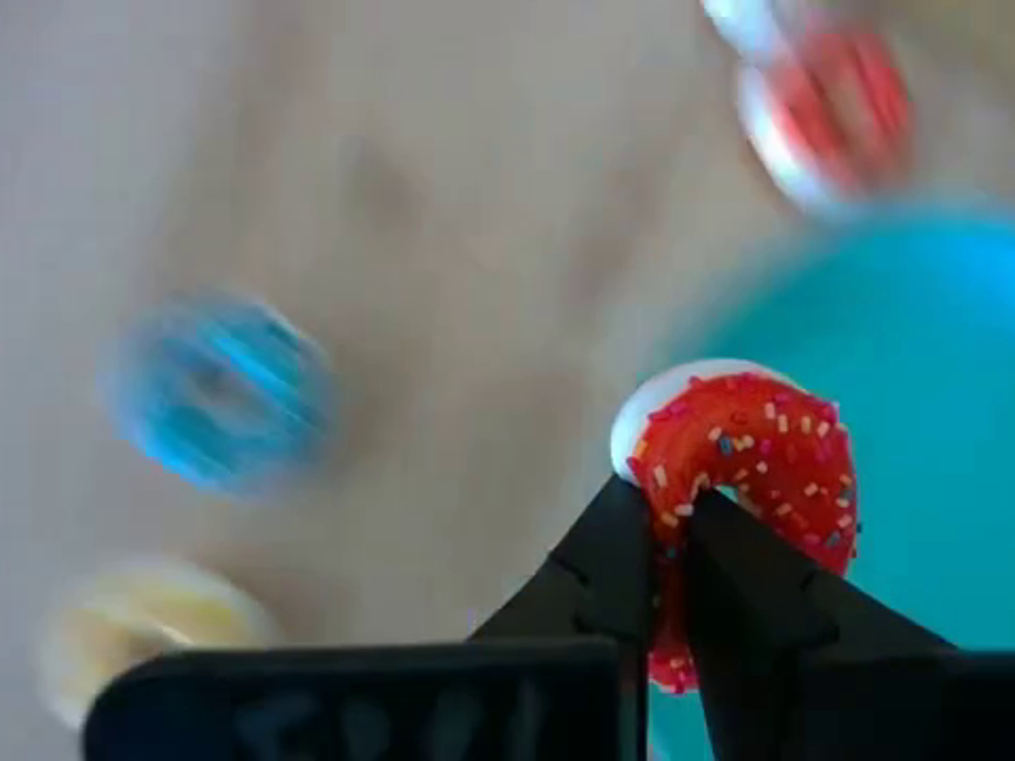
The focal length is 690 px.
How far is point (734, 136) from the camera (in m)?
0.236
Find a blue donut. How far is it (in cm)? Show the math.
Pixel: (225, 379)
Endpoints: (127, 354), (323, 432)
Size in the image = √((323 − 127)² + (432 − 354)²) = 211 px
Real size ≈ 5.8 cm
Distance from the camera = focal length × real size ÷ size in the image = 690 × 5.8 ÷ 211 = 19.0 cm
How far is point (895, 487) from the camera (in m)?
0.245
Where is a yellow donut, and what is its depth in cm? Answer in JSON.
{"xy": [159, 605], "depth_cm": 18.7}
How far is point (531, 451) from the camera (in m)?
0.220
